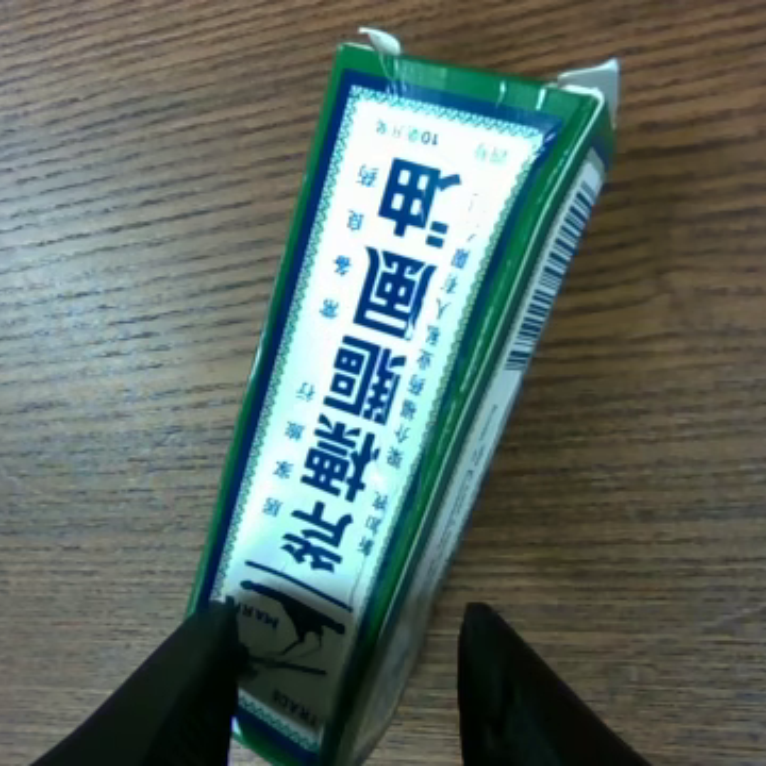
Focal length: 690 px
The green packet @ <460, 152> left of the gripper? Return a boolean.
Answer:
false
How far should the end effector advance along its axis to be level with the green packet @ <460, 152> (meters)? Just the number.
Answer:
0.008
